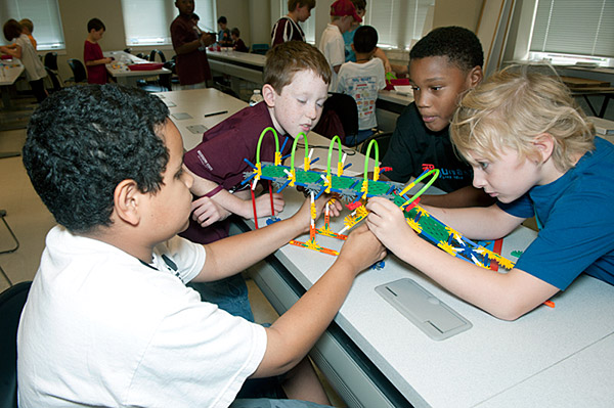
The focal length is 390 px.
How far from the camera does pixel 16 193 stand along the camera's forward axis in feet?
11.9

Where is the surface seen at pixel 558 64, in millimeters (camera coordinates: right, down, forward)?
(2947, -1633, 4539)

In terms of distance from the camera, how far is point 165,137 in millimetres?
687

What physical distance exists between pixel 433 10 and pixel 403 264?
5183mm

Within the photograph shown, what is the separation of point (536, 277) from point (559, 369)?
0.61ft

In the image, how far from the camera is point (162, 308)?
0.61 metres

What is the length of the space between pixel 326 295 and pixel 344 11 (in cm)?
436

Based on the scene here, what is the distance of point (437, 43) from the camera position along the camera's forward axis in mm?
1448

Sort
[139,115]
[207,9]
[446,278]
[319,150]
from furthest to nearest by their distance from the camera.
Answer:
[207,9]
[319,150]
[446,278]
[139,115]

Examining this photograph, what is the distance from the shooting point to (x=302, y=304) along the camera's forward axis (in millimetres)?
830

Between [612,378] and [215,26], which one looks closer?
[612,378]

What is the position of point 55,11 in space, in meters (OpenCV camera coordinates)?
(-5.78, -4.43, 8.91)

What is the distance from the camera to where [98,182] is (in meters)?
0.62

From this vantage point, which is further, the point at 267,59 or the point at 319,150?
the point at 319,150

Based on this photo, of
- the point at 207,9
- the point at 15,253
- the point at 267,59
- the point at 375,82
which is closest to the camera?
the point at 267,59

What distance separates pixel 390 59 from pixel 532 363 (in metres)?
6.81

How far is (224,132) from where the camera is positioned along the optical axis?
4.62 ft

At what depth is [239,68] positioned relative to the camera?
634 centimetres

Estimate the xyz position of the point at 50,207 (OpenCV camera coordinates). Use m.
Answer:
(-0.43, 0.01, 0.66)

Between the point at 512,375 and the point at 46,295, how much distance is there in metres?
0.81

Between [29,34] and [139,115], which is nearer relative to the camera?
[139,115]

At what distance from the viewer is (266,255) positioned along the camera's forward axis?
3.71 feet

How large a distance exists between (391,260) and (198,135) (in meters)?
1.56
